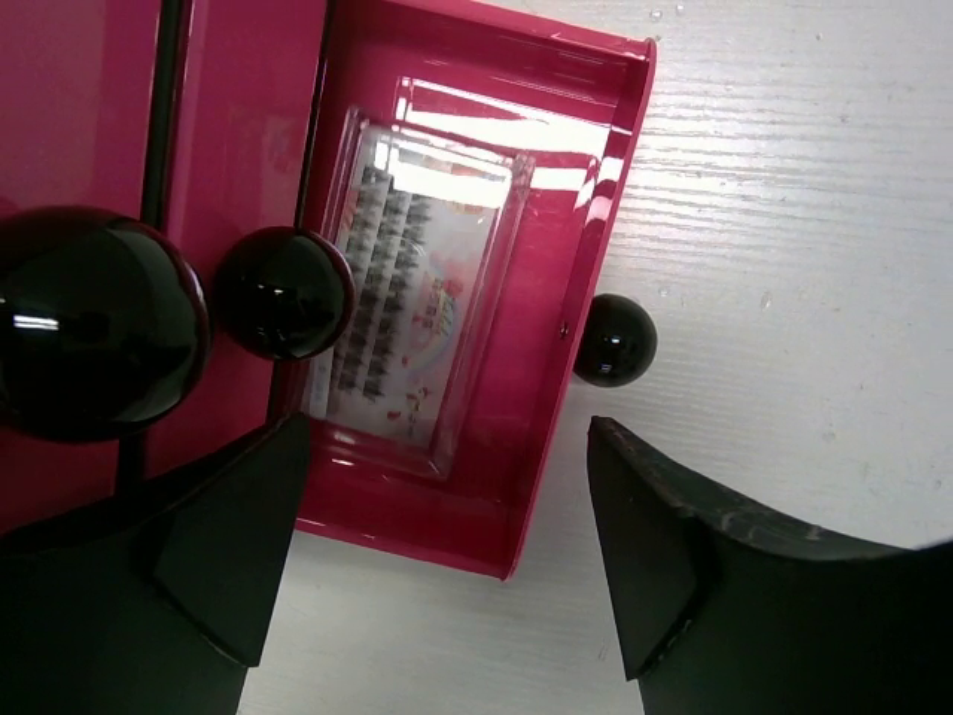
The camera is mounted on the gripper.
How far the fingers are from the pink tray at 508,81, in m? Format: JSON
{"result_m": 0.119}

